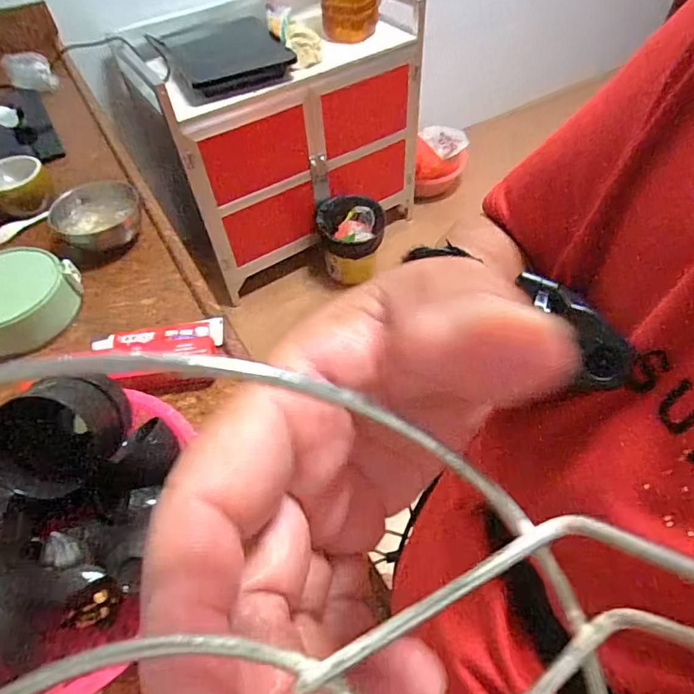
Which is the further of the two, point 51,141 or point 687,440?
point 51,141

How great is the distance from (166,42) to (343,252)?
763mm

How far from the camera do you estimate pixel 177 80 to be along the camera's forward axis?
1.27 metres

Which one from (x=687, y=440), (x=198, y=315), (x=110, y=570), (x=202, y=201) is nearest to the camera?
(x=687, y=440)

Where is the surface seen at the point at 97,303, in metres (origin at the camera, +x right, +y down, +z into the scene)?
(-0.347, -0.061, 0.662)

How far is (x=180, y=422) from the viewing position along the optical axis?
45.2cm

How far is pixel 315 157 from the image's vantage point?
54.45 inches

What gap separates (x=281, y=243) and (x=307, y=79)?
0.49 m

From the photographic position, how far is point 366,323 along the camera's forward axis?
113mm

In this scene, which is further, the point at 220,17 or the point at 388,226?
the point at 388,226

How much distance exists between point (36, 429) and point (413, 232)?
5.378ft

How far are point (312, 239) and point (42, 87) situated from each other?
2.627ft

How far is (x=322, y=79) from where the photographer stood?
1224 millimetres

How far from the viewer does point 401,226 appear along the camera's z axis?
1.80 meters

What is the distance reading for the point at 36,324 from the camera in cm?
62.2

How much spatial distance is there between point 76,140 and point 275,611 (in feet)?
4.51

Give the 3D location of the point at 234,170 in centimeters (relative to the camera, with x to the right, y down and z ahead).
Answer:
(-30.8, -48.4, 129.5)

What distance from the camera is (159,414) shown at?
45.7 centimetres

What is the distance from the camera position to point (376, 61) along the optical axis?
127.5cm

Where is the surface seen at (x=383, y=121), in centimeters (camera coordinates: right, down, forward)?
(11.1, -69.8, 145.9)

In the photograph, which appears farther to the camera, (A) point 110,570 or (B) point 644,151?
(A) point 110,570

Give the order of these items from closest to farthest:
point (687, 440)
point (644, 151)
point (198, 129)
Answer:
point (687, 440) → point (644, 151) → point (198, 129)

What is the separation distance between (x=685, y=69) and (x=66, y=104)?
1.28 meters
